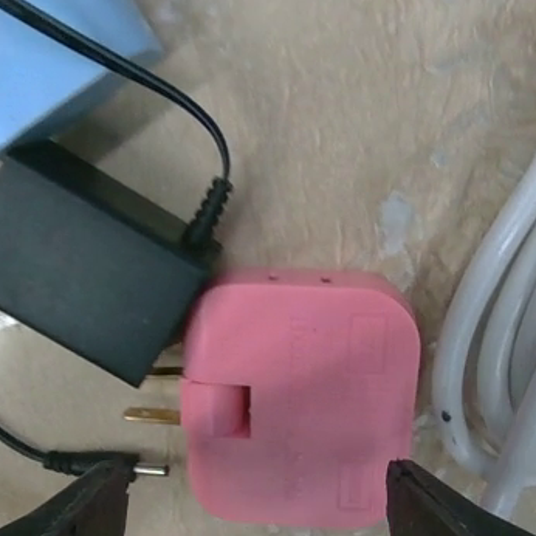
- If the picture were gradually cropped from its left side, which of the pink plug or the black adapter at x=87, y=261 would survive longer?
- the pink plug
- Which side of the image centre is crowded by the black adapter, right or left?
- left
